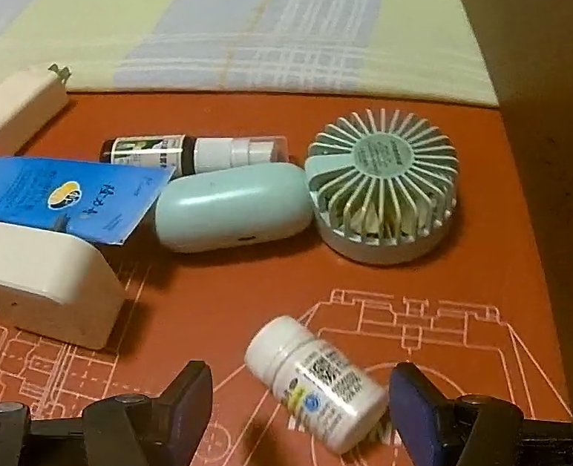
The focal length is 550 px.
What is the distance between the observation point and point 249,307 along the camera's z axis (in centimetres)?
22.2

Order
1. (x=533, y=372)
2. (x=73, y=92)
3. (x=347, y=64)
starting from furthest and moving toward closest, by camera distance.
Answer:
1. (x=73, y=92)
2. (x=347, y=64)
3. (x=533, y=372)

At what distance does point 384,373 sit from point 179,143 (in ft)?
0.45

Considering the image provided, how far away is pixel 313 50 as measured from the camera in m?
0.31

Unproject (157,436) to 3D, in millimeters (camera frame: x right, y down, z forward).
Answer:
(-23, 35, 91)

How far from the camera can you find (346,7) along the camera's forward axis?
33.5cm

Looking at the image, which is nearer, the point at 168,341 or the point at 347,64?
the point at 168,341

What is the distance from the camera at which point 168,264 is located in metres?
0.24

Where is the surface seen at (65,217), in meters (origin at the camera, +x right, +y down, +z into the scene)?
(-0.096, -0.007, 0.229)

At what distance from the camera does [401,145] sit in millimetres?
219

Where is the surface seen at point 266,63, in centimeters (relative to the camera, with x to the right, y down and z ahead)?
(-1.1, -9.7, 30.8)

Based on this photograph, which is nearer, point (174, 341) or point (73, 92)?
point (174, 341)

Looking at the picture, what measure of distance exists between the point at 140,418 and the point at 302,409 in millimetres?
90

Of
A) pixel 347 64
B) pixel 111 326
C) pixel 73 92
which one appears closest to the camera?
pixel 111 326

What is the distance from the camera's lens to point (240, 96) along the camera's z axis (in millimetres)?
300

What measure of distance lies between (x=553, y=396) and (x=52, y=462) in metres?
0.17

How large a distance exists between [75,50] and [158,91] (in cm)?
8.9

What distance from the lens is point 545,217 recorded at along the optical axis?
208 mm

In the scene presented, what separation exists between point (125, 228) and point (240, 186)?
4.9cm

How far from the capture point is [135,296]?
0.23 m

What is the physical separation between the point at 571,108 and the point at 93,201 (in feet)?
0.64

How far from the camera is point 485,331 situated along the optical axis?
0.20 m

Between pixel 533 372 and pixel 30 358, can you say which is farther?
pixel 30 358
